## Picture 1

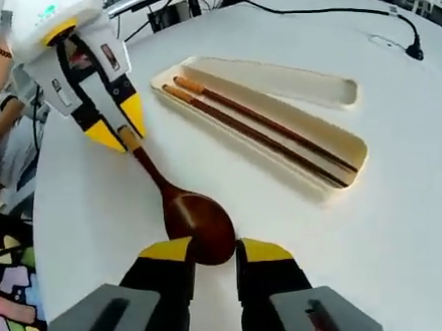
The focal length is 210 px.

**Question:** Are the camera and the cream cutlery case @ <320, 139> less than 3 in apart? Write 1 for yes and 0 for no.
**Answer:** 0

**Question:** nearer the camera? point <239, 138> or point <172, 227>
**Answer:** Comparing how far point <239, 138> and point <172, 227> are from the camera, the nearer is point <172, 227>.

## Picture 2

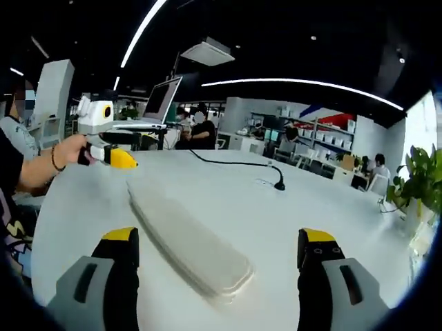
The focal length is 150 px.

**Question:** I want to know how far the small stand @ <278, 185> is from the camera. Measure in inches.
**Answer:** From the look of it, the small stand @ <278, 185> is 17.0 in from the camera.

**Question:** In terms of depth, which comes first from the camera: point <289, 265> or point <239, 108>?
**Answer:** Comparing point <289, 265> with point <239, 108>, the nearer to the camera is point <289, 265>.

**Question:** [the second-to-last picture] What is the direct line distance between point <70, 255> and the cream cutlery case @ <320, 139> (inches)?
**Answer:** The straight-line distance between point <70, 255> and the cream cutlery case @ <320, 139> is 9.1 in.

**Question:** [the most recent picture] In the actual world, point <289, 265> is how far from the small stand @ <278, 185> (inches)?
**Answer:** The distance of point <289, 265> from the small stand @ <278, 185> is about 12.3 in.

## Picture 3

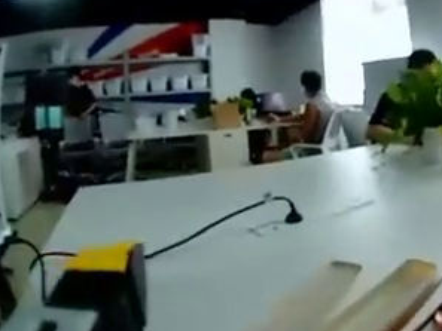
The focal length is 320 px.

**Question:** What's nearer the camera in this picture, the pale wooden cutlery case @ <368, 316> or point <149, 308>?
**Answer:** Between the pale wooden cutlery case @ <368, 316> and point <149, 308>, the lens is nearest to the pale wooden cutlery case @ <368, 316>.

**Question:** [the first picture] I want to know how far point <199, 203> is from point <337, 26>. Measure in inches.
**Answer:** The segment joining point <199, 203> and point <337, 26> has a length of 16.5 in.

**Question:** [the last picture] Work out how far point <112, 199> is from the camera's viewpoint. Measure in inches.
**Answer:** The picture puts point <112, 199> at a depth of 35.8 in.

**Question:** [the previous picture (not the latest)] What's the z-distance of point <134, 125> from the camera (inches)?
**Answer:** The distance from the camera to point <134, 125> is 20.4 in.

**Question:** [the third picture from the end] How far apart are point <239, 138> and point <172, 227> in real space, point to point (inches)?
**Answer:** As the crow flies, point <239, 138> to point <172, 227> is 3.6 in.

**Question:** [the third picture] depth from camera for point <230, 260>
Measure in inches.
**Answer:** Point <230, 260> appears at a camera distance of 20.1 in.

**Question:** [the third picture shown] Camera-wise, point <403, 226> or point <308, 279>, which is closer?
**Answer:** Between point <403, 226> and point <308, 279>, the one that comes first in depth is point <308, 279>.

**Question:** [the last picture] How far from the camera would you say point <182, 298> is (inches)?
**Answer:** In camera coordinates, point <182, 298> has a depth of 16.1 in.

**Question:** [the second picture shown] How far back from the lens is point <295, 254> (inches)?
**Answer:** Relative to the camera, point <295, 254> sits at a depth of 6.5 in.

